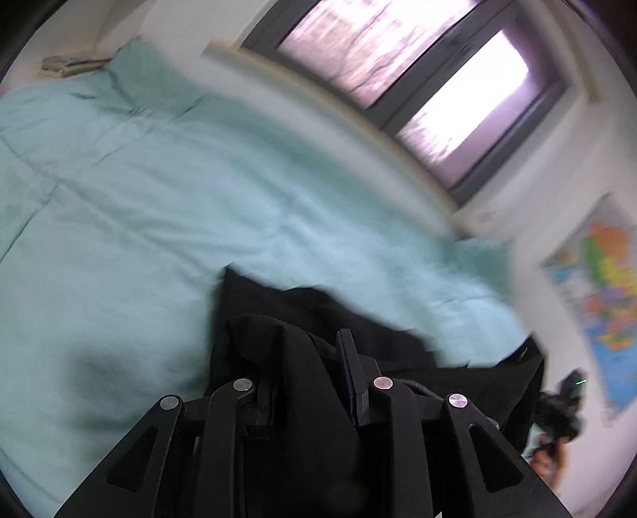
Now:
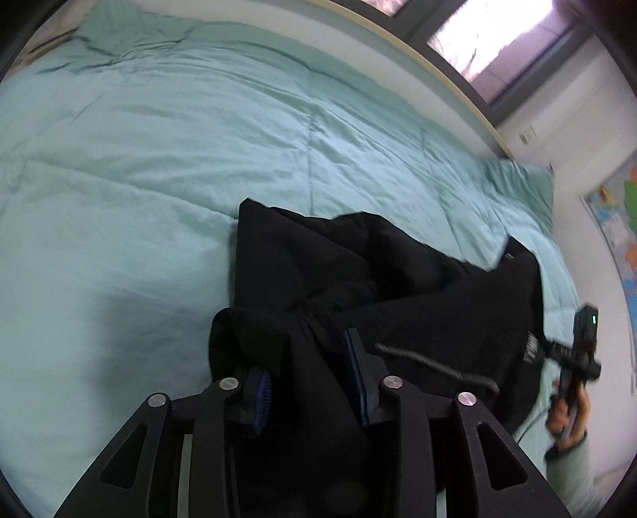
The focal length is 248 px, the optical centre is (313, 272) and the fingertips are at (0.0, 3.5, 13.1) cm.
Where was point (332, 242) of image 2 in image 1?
[289, 305]
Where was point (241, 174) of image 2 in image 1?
[225, 246]
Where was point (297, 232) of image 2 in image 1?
[262, 294]
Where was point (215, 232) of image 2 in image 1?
[200, 287]
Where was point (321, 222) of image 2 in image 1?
[276, 292]
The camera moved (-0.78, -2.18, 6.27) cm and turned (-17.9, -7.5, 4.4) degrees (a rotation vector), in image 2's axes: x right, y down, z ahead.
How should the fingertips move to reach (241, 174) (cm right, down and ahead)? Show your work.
Same point in image 1: (225, 246)
Lens distortion: small
With the camera's turn undone = (225, 246) rotated by (17.9, 7.5, -4.4) degrees = (250, 171)
Shift in x = 250 - 241 = 9 px, too small to triangulate
Depth by eye ≈ 22.0 cm
Right of the camera ≈ -7.0 cm
Down from the camera ≈ -9.5 cm
Offset = (right, down, depth) - fingertips = (-7.0, -9.5, 22.0) - (0.0, 3.5, 13.1) = (-7.0, -13.0, 8.9) cm
Between the fingers? no
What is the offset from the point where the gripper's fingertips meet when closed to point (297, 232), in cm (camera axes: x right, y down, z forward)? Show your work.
Same point in image 1: (262, 294)
Lens distortion: too large to triangulate
Depth by eye ≈ 20.5 cm
Right of the camera = (x - centre x) · depth / focal length = (297 - 313) · 20.5 / 248 = -1.3 cm
Down from the camera = (y - centre y) · depth / focal length = (232 - 272) · 20.5 / 248 = -3.3 cm
Offset = (right, down, depth) - fingertips = (-1.3, -3.3, 20.5) - (0.0, 3.5, 13.1) = (-1.3, -6.8, 7.4) cm
Between the fingers? no
